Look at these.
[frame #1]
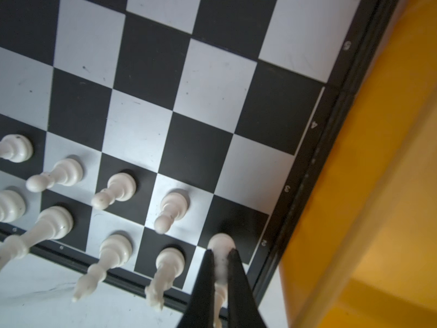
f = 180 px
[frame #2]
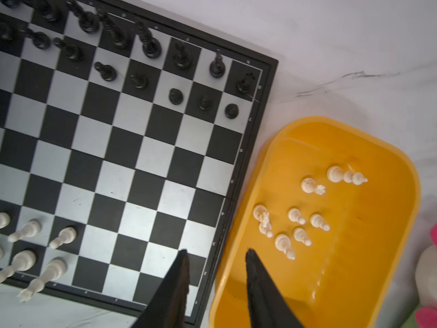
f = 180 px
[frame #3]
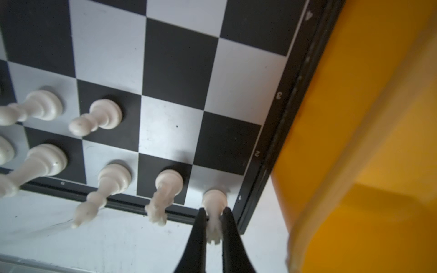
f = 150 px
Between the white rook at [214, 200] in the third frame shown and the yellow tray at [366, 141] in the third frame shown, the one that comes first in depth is the yellow tray.
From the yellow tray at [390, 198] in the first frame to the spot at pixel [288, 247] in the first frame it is 6.7 cm.
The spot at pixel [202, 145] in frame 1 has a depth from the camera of 10.4 cm.
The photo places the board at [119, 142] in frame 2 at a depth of 20.2 cm.
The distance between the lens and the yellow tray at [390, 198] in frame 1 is 5.5 cm.
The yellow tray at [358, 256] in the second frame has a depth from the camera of 22.3 cm.
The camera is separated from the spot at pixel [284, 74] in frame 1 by 9.1 cm.
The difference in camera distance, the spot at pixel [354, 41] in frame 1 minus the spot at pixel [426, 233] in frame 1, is -3.6 cm.
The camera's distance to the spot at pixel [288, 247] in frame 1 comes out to 11.1 cm.
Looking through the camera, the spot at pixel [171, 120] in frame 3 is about 9.0 cm away.
